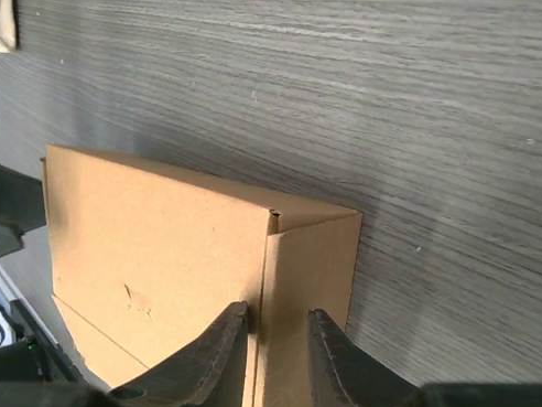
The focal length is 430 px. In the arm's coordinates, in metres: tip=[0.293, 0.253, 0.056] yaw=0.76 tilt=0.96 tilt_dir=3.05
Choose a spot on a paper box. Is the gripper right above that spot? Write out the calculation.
Paper box: at (159, 245)
Where the gripper would land: (276, 314)
Error right in the image ≈ -0.061 m
Error up in the image ≈ 0.018 m
Image right, in the arm's axes = (cos(yaw), sin(yaw)) = (cos(0.76), sin(0.76)) = (0.725, 0.689)
Image up, in the arm's axes = (-sin(yaw), cos(yaw)) = (-0.689, 0.725)
Move = error right × image right + error up × image up = -0.061 × (0.725, 0.689) + 0.018 × (-0.689, 0.725) = (-0.057, -0.029) m
New position = tip + move = (0.293, 0.253) + (-0.057, -0.029) = (0.236, 0.224) m
Length of the move = √((-0.057)² + (-0.029)²) = 0.064 m
Lined up (within 0.02 m)? 0.064 ≥ 0.02, so no
